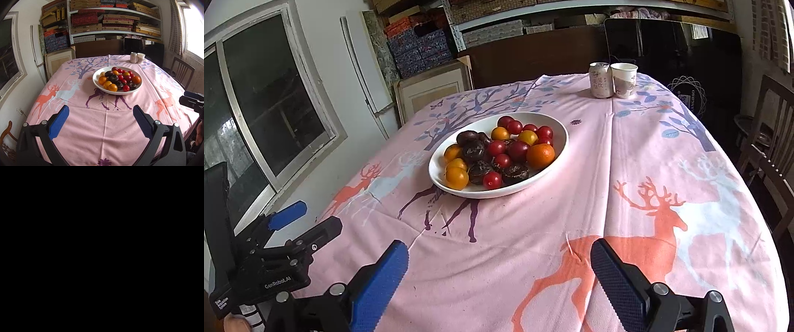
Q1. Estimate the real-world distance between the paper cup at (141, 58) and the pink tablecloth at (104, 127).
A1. 61.7 centimeters

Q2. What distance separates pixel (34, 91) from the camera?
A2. 100.1 centimeters

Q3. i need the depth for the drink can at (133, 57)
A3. 60.6 centimeters

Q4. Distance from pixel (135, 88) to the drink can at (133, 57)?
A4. 38.5 centimeters

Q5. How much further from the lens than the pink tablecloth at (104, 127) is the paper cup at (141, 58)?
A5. 37.5 centimeters

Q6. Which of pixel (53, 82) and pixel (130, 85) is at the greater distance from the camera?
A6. pixel (53, 82)

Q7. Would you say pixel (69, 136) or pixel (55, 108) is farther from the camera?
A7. pixel (55, 108)

